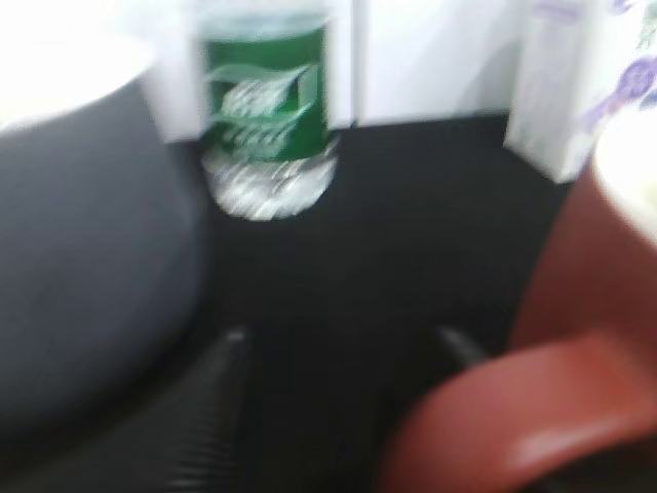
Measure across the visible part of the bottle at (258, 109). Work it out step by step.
Physical size ~ 5.1 cm
Endpoints: (208, 111), (325, 107)
Size in the image = sqrt((325 - 208)**2 + (111 - 107)**2) = 117 px
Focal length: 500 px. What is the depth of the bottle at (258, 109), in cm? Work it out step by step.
Distance = focal length * physical size / size in the image = 500 * 5.1 / 117 = 21.8 cm
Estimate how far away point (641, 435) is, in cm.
6.8
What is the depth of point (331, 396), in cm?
14.2
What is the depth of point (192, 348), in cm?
15.9
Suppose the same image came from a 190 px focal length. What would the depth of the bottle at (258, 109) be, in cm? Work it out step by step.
Distance = focal length * physical size / size in the image = 190 * 5.1 / 117 = 8.3 cm
